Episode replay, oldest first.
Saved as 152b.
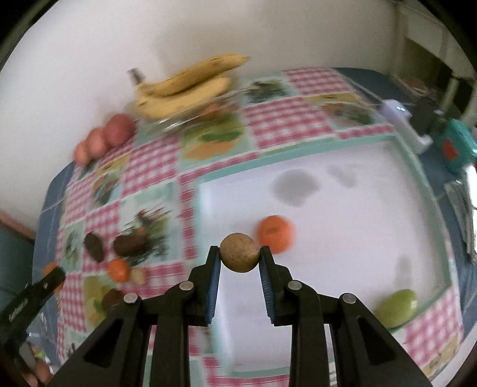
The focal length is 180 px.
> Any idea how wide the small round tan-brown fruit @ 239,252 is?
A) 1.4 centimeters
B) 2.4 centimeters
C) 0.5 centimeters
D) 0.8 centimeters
B
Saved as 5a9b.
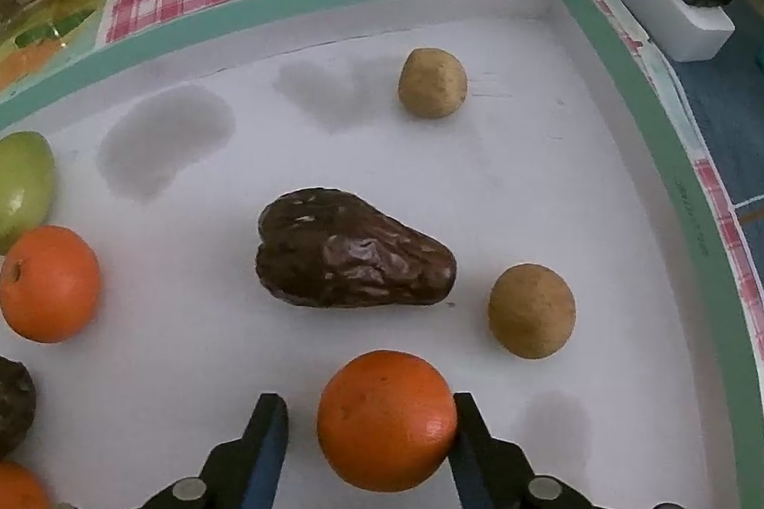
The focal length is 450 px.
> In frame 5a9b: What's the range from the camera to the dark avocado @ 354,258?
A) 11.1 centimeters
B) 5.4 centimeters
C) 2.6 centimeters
A
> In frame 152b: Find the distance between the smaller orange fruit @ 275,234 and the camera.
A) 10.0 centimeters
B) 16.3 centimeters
B
